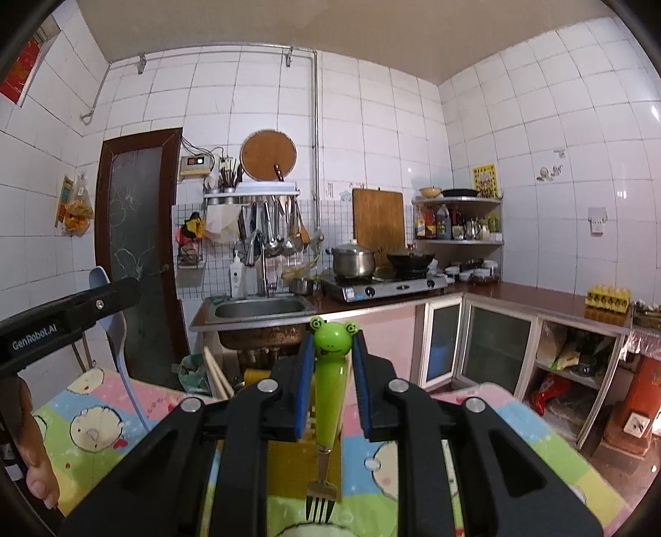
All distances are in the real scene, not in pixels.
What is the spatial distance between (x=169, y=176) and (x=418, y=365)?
196.4 cm

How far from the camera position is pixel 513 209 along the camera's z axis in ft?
5.052

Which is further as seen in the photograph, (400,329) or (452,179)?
(452,179)

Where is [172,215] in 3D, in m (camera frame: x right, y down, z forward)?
(-0.989, -0.349, 1.342)

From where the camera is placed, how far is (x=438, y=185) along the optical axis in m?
2.047

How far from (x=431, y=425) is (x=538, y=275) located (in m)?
1.967

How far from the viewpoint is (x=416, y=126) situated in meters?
1.912

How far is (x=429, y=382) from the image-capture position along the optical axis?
1459 millimetres

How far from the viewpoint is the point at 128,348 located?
4.287 ft

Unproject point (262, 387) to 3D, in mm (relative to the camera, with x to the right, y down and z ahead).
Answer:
(-23, 39, 76)

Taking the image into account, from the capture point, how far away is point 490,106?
149.6 centimetres

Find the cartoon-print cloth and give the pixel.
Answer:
(95, 426)

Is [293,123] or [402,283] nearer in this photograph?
[402,283]

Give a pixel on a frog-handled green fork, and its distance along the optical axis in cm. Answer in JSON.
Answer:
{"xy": [329, 388], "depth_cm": 11.2}

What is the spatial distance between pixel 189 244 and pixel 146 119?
1016 mm

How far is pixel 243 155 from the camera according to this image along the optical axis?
4.716ft

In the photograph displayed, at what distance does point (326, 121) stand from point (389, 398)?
192.5cm

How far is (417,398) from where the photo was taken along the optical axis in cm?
6.8
